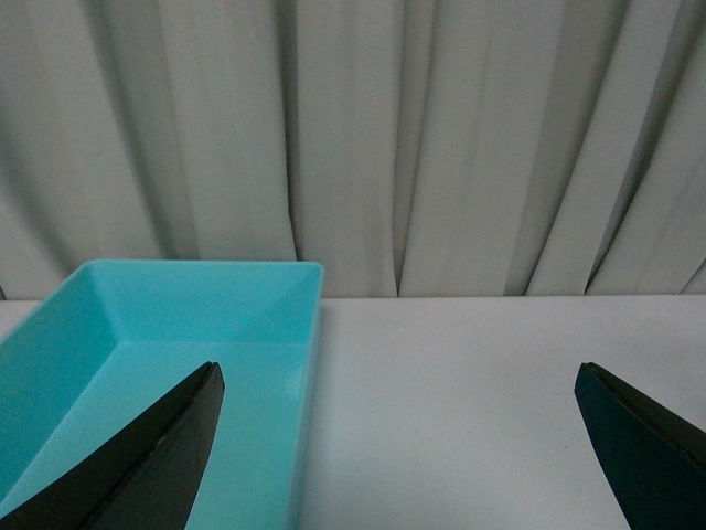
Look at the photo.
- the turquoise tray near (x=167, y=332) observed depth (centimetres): 47.9
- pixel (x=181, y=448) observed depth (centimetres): 8.0
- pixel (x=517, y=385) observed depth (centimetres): 44.3
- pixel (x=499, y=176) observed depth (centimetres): 46.7
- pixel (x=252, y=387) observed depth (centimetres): 43.5
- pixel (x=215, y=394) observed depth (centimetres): 9.7
